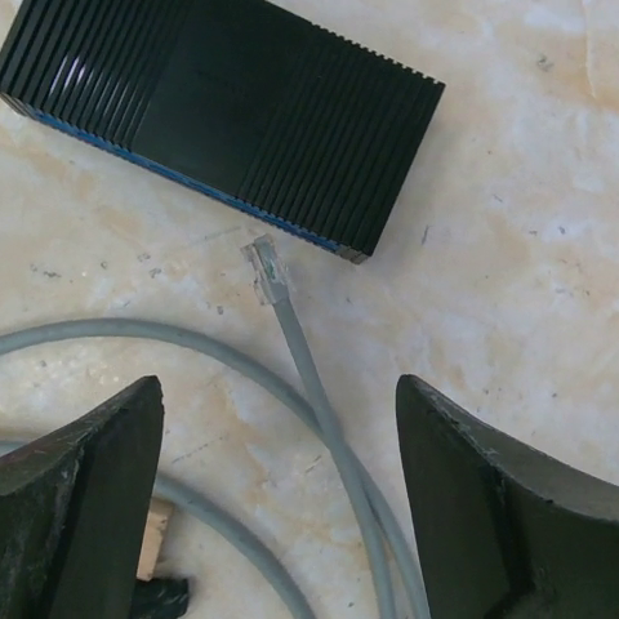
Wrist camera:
<question>On which side of the bright blue strip seen at (41, 116), right or left as the camera sees it, should a brace go so it doesn't tip when the gripper pulls it sideways?
A) left B) right</question>
<answer>B</answer>
<question>From the wrist camera's view, if the gripper slides left, is it moving toward or away from the bright blue strip seen at (41, 116)?
A) away from B) toward</question>
<answer>B</answer>
<question>In an unaltered print of this photo, which half, right or left, should you tell a friend to check for the part of the black ribbed box seen at (212, 89)?
A) right B) left</question>
<answer>B</answer>
